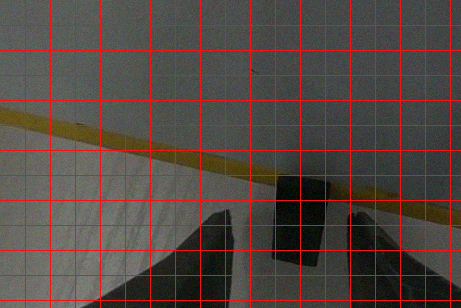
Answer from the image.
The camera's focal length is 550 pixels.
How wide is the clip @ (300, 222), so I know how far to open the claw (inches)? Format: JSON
{"estimate_in": 0.5}
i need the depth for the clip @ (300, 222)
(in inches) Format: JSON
{"estimate_in": 5.8}
